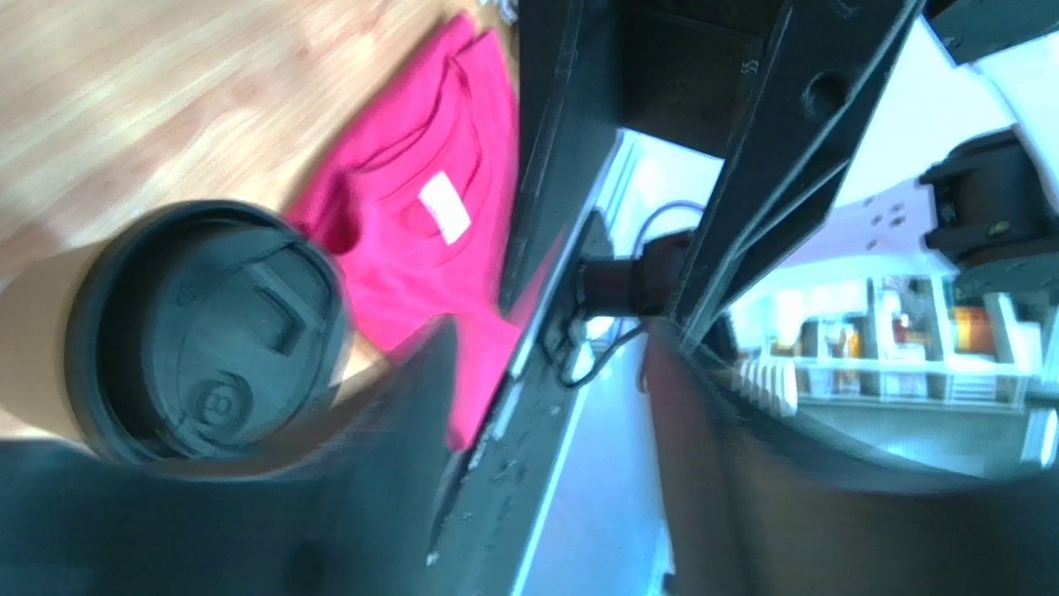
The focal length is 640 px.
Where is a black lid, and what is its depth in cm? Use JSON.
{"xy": [209, 319], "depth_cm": 17.8}
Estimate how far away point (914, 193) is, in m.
0.438
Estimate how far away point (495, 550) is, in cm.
49.1
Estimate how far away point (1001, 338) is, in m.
3.903
